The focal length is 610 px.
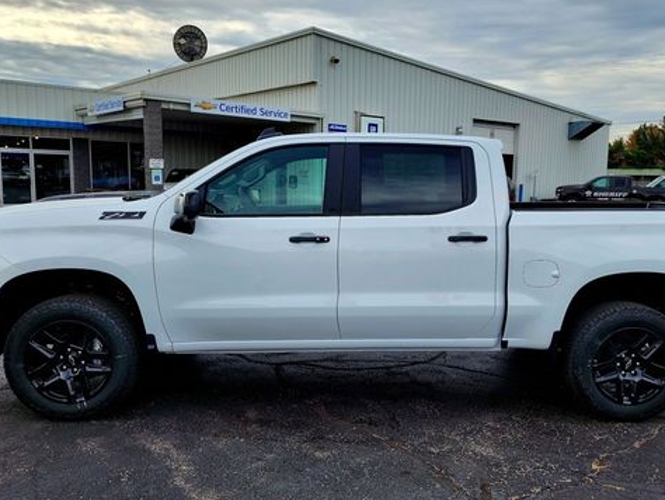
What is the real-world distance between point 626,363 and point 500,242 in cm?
127

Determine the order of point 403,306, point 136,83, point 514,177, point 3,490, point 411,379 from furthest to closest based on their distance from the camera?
point 136,83 → point 514,177 → point 411,379 → point 403,306 → point 3,490

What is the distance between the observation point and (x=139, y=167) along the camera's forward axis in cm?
2682

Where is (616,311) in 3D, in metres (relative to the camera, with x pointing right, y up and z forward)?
(1.98, -0.43, 4.13)

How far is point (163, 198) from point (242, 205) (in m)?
0.54

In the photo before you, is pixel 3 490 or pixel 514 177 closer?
pixel 3 490

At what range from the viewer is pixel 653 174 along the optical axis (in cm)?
7450

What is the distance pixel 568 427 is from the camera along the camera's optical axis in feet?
13.6

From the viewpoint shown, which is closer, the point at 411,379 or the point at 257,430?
the point at 257,430

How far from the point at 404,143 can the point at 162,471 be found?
2.64 meters

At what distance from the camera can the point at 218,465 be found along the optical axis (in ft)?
12.1

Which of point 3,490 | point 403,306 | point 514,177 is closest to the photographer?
point 3,490

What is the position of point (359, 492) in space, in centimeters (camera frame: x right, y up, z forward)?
(15, -132, 332)

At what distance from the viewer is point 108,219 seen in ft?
13.8

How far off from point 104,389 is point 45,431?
1.45 ft

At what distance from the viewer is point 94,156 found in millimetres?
25720

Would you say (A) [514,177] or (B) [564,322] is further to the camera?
(A) [514,177]

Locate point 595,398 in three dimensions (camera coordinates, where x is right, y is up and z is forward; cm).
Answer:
(184, -104, 415)

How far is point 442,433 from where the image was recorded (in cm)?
410

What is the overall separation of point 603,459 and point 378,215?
6.93 ft

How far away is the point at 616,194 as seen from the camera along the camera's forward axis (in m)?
27.9

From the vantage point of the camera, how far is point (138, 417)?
4.46 meters

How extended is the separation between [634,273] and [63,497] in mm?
3785
